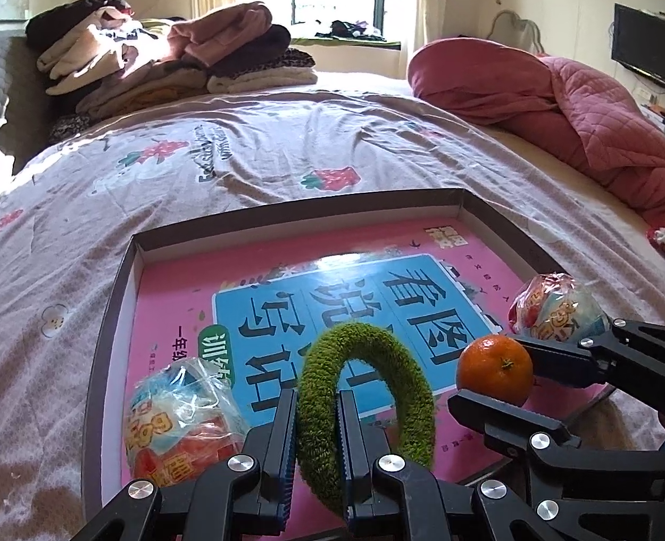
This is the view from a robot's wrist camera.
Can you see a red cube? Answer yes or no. no
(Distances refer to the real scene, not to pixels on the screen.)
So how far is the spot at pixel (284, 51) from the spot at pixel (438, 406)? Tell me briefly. Roughly 117.8cm.
